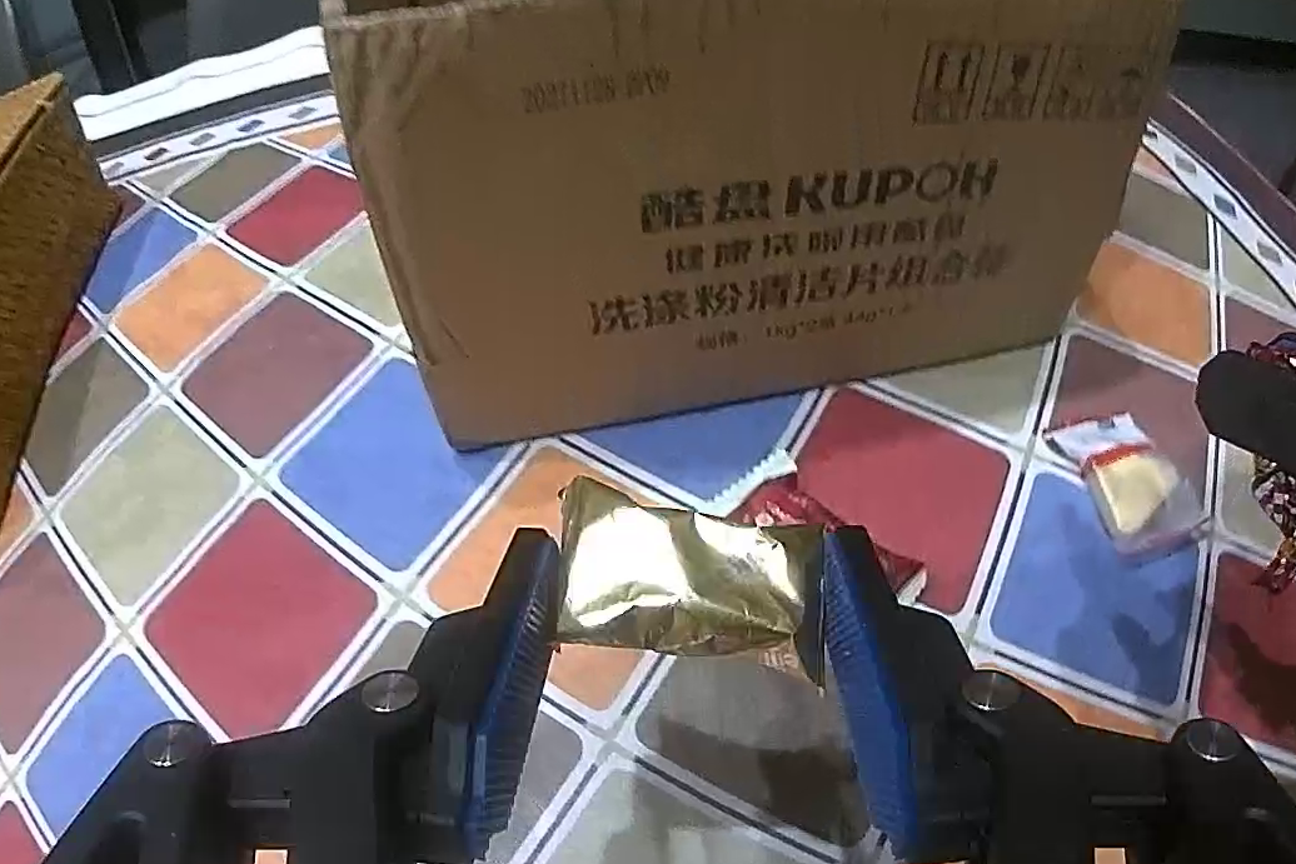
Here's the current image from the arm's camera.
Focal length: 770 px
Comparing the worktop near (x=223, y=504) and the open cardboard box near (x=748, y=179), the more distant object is the worktop.
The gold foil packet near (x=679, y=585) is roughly 1 inch across.
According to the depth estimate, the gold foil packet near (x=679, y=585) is 4 inches from the camera.
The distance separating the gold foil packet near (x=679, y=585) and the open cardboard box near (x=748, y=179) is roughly 4 inches.
